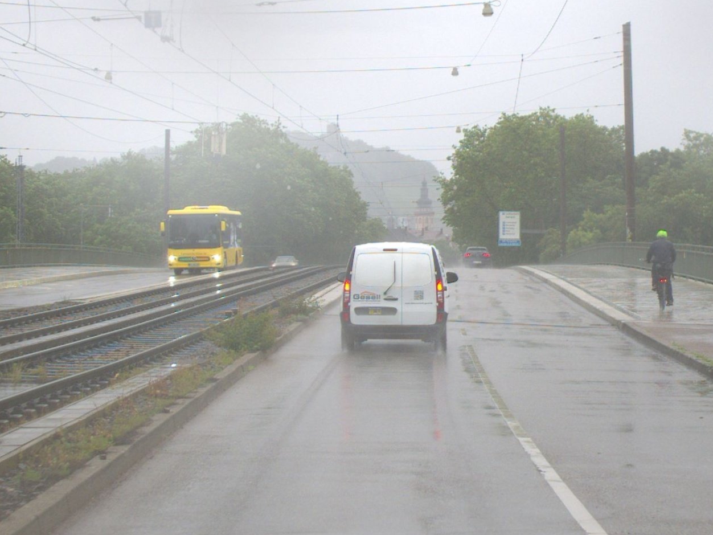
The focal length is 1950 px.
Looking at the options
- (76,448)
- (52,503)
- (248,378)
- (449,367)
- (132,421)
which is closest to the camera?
(52,503)

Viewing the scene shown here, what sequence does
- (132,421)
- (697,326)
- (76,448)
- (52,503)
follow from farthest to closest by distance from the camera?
1. (697,326)
2. (132,421)
3. (76,448)
4. (52,503)

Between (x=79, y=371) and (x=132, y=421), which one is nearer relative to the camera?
(x=132, y=421)

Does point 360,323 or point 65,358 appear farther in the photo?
point 360,323

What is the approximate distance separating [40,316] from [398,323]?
483 inches

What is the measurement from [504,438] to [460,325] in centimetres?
1441

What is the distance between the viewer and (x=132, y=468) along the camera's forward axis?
1386cm

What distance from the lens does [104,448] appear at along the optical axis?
46.2 ft

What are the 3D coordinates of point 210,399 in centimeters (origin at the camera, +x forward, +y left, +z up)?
(1936, 145, -130)

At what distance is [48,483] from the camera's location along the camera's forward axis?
1214 centimetres

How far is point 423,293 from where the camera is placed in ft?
102

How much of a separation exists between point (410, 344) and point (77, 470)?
741 inches

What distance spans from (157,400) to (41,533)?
791 cm

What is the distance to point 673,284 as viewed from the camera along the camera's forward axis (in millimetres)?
44274

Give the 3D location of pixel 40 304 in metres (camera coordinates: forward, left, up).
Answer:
(46.12, 7.46, -0.86)

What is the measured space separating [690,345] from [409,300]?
14.8 ft

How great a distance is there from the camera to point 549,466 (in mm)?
14554

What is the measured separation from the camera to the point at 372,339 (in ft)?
102

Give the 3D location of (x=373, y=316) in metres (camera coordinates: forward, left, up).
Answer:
(30.96, -0.27, -0.78)

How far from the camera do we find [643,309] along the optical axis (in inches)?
1694

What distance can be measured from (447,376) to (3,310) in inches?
597

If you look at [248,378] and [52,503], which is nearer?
[52,503]

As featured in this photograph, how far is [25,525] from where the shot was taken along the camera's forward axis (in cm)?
1044
